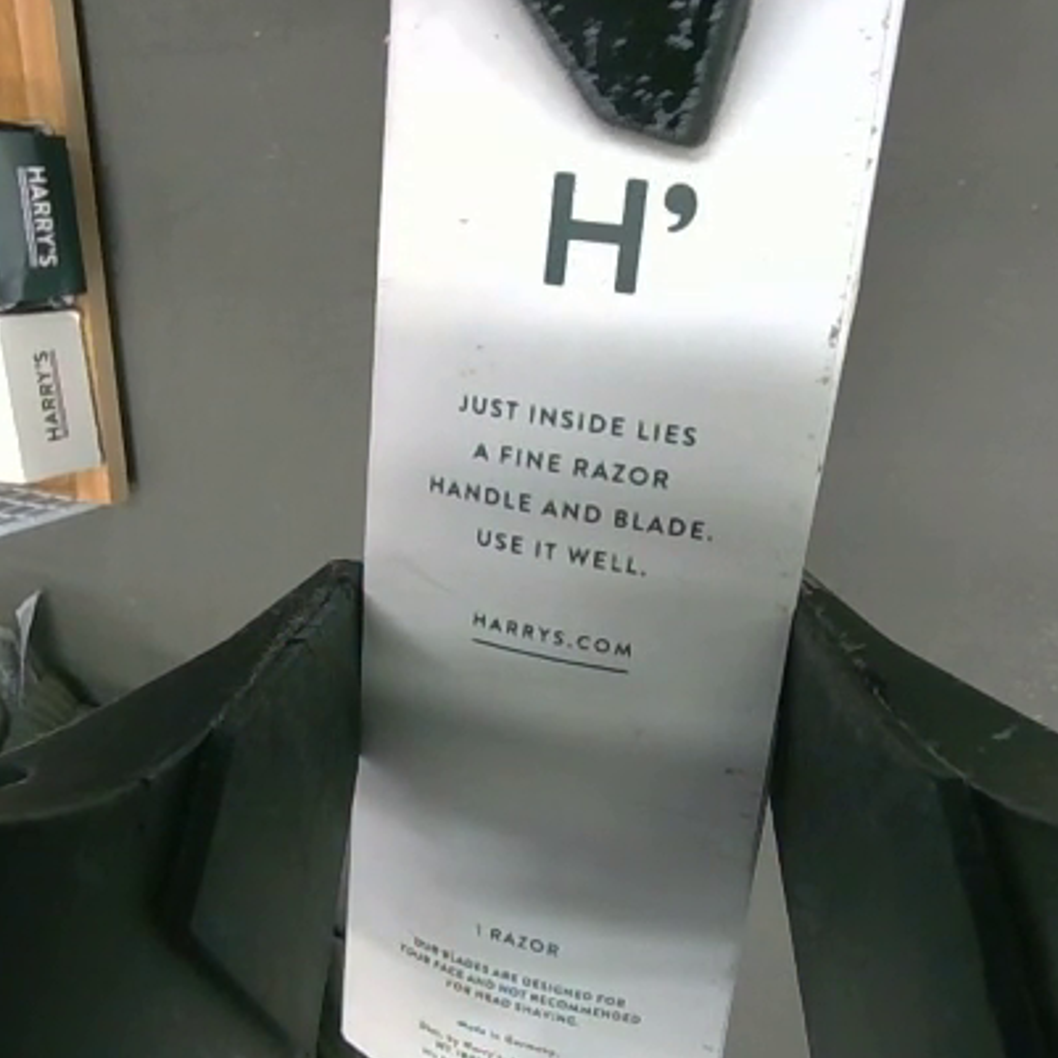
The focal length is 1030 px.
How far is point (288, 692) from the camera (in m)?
0.102
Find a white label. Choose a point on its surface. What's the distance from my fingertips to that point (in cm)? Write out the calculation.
Where the fingertips would meet: at (561, 585), depth: about 14.9 cm
White label: at (597, 457), depth: about 11.7 cm
Ahead = object depth - fingertip depth = 11.7 - 14.9 = -3.2 cm
Right of the fingertips: about 0.4 cm
Down from the fingertips: about -1.9 cm
Straight-line distance = sqrt(ahead^2 + right^2 + down^2) = sqrt((-3.2)^2 + 0.4^2 + (-1.9)^2) = 3.7 cm
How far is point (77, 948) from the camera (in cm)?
6.0
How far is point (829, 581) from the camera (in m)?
0.275
